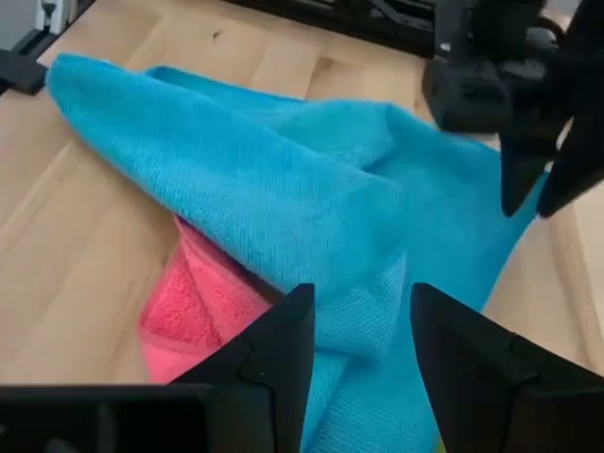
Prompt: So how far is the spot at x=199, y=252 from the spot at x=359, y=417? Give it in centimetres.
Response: 11.6 cm

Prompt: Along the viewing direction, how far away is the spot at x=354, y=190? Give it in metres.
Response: 0.243 m

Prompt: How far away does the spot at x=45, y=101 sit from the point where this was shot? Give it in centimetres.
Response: 29.5 cm

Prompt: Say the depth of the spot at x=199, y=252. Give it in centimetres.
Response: 22.2 cm

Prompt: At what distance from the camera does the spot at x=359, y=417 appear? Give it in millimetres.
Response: 189 mm

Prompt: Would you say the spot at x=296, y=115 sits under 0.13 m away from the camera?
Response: No

